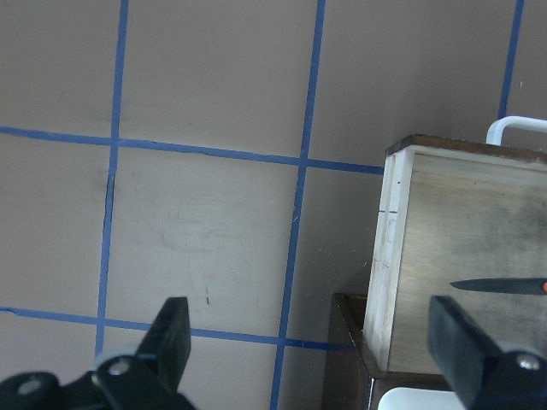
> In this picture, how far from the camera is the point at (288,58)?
approx. 49.4 centimeters
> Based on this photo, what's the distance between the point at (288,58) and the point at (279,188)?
approx. 16.1 centimeters
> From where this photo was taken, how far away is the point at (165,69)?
approx. 49.6 centimeters
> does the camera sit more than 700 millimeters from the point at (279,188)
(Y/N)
N
